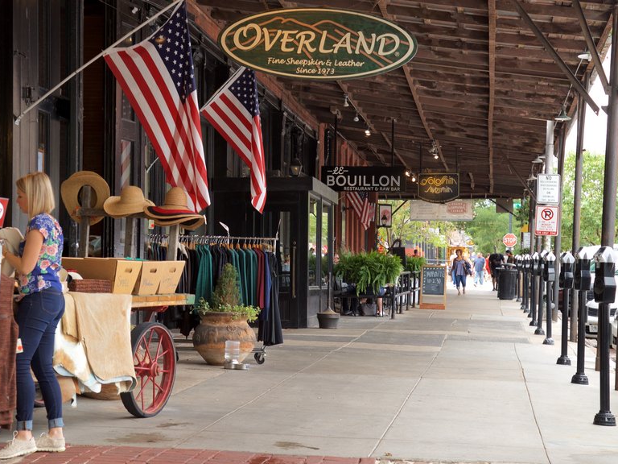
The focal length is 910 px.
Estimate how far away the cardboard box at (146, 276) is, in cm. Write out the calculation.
Edges: (154, 261), (144, 295)
Actual size ~ 30.5 cm
Size in pixels = sqrt((154 - 144)**2 + (295 - 261)**2) = 35 px
Depth = focal length * actual size / size in pixels = 910 * 30.5 / 35 = 793.0 cm
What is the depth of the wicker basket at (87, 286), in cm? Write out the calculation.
Edges: (67, 285), (112, 285)
Actual size ~ 34.4 cm
Size in pixels = 112 - 67 = 45 px
Depth = focal length * actual size / size in pixels = 910 * 34.4 / 45 = 695.6 cm
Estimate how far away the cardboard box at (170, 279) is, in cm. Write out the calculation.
Edges: (170, 260), (170, 293)
Actual size ~ 29.5 cm
Size in pixels = 293 - 260 = 33 px
Depth = focal length * actual size / size in pixels = 910 * 29.5 / 33 = 813.5 cm
